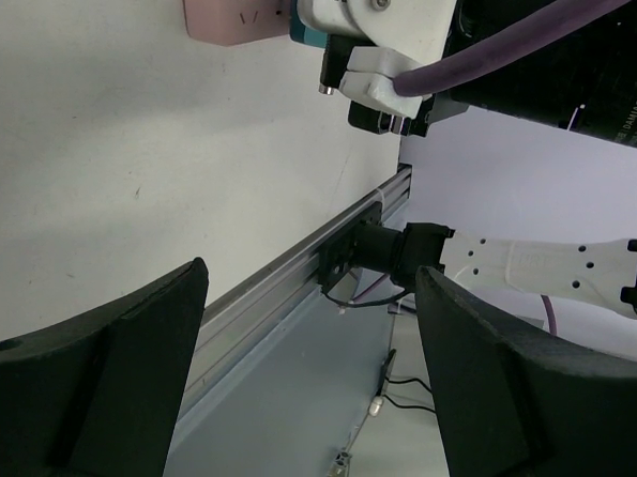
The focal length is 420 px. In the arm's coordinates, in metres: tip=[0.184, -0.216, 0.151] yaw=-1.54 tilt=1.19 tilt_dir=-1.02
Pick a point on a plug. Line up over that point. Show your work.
Plug: pixel (234, 5)
Spot straight below the gripper: (54, 208)
Gap right in the picture ≈ 0.113 m
Gap up in the picture ≈ 0.098 m
Picture right, in the arm's axes = (cos(yaw), sin(yaw)) = (cos(-1.54), sin(-1.54)) = (0.031, -1.000)
Picture up, in the arm's axes = (-sin(yaw), cos(yaw)) = (1.000, 0.031)
Move = gap right × picture right + gap up × picture up = 0.113 × (0.031, -1.000) + 0.098 × (1.000, 0.031) = (0.102, -0.110) m
New position = tip + move = (0.184, -0.216) + (0.102, -0.110) = (0.286, -0.326) m
Distance to move = √(0.102² + (-0.110)²) = 0.150 m
Lined up already (within 0.02 m)? 0.150 ≥ 0.02, so no
